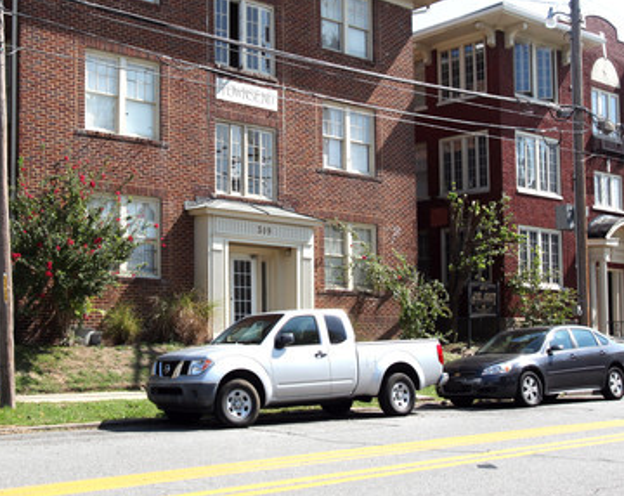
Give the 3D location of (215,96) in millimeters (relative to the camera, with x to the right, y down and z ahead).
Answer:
(-2284, -3602, 23838)

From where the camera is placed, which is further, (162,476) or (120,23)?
(120,23)

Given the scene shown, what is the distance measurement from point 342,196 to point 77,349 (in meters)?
9.40

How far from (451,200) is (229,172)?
346 inches

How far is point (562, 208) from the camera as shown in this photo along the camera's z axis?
25145mm

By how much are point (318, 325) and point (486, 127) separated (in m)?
18.6

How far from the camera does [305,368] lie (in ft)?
49.3

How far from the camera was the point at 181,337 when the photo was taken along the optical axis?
2187 centimetres

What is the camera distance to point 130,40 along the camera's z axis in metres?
22.3

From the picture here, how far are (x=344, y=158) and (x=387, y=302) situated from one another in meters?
4.01

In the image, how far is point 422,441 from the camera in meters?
12.8

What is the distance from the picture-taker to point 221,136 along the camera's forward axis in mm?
24163

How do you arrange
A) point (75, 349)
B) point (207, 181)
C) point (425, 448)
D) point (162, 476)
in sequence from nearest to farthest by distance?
point (162, 476), point (425, 448), point (75, 349), point (207, 181)

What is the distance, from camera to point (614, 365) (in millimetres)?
19748

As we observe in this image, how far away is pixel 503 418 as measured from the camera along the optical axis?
52.2 feet

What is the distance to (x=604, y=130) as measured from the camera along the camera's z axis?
3600 centimetres

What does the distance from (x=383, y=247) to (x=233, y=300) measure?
526 centimetres

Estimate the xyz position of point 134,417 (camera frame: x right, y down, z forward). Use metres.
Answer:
(-2.63, 2.49, 15.12)

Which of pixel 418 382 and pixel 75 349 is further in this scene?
pixel 75 349

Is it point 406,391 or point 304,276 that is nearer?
point 406,391

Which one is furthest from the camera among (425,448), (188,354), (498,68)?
(498,68)

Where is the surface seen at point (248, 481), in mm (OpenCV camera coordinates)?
(-591, 2149, 9554)

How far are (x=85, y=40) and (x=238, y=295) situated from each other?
23.5ft
